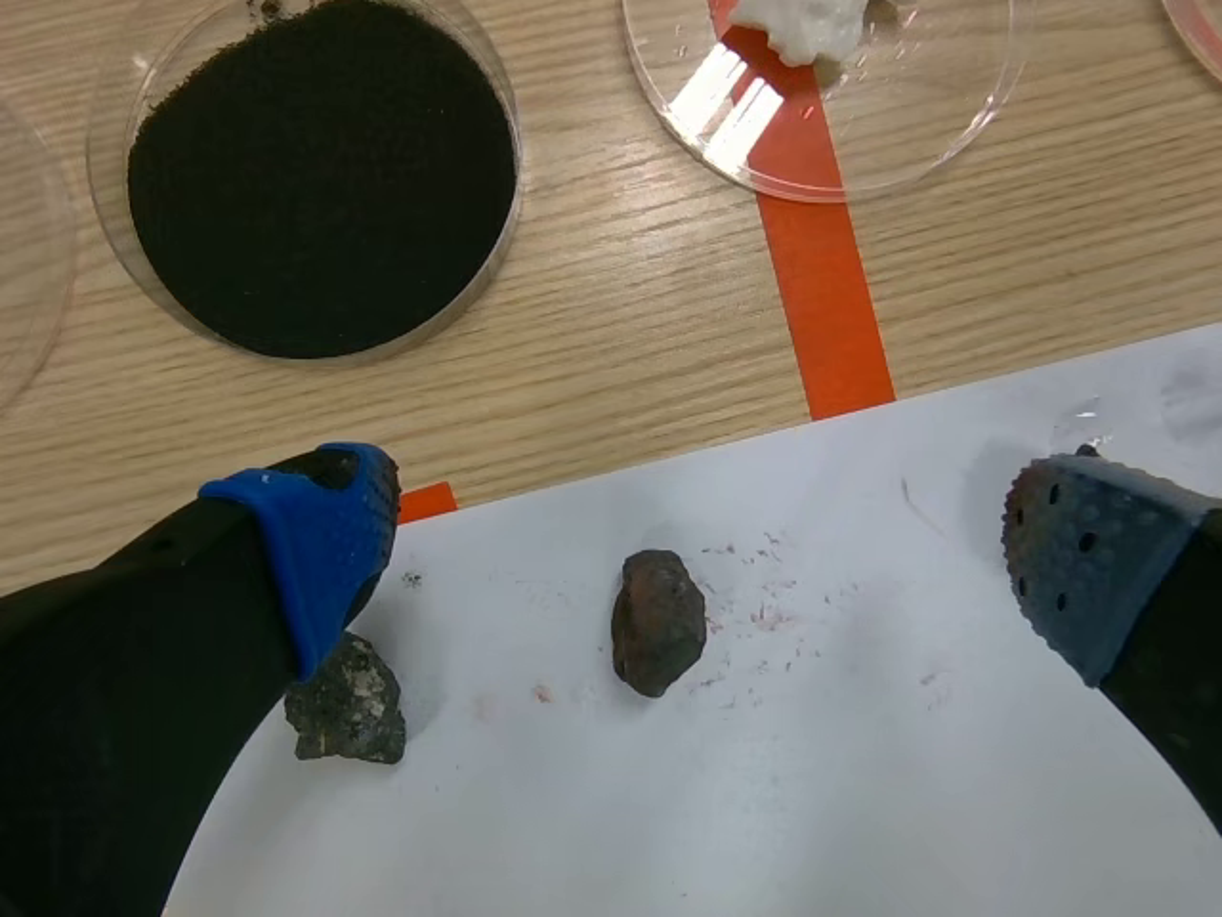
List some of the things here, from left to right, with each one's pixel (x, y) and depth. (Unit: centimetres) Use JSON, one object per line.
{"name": "clear petri dish", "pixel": [37, 224], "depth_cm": 16.0}
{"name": "clear petri dish", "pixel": [161, 42], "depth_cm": 16.2}
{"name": "black powder", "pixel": [337, 174], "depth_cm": 16.1}
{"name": "gray rock", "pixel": [350, 707], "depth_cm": 14.8}
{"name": "orange tape strip", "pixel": [438, 499], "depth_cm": 16.6}
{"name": "brown rock", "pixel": [657, 621], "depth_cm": 14.8}
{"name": "orange tape strip", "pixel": [823, 287], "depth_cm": 17.1}
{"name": "white paper sheet", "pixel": [871, 723], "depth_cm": 17.1}
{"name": "clear petri dish", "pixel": [925, 79], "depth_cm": 17.2}

